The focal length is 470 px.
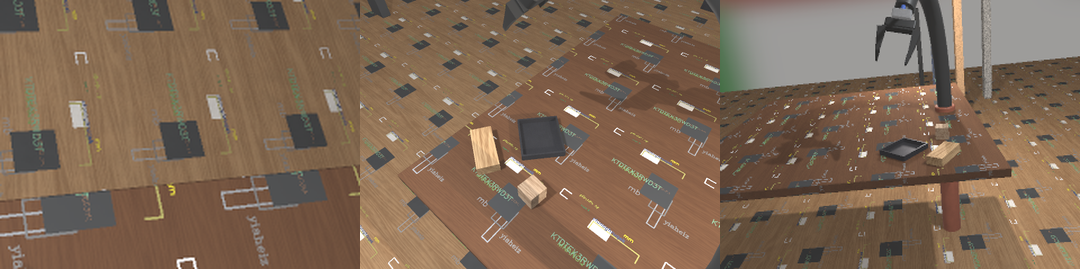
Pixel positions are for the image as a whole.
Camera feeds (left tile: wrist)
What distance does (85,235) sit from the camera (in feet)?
1.400

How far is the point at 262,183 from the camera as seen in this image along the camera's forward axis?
0.526 meters

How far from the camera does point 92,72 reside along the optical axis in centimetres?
123.7

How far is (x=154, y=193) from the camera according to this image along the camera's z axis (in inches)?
18.59

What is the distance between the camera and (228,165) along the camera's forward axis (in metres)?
1.276

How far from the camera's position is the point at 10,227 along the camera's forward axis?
15.85 inches

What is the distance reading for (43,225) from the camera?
41.5cm

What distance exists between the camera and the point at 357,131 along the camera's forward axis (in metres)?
1.492

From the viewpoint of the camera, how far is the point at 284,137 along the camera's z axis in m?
1.382
